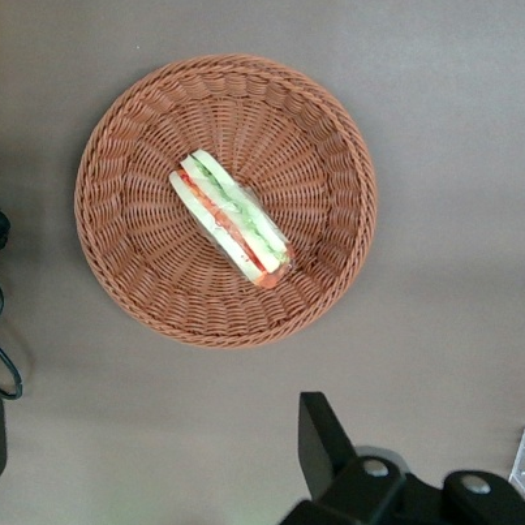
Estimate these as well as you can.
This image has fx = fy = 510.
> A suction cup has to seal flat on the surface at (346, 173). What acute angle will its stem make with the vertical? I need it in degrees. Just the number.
62
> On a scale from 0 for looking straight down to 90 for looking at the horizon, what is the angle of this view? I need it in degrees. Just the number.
19
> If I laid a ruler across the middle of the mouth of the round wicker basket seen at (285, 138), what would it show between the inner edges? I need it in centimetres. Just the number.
27.6
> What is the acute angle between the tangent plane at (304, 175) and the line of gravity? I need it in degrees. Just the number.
85
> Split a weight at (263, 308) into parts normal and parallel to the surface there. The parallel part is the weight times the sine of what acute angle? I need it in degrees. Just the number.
50
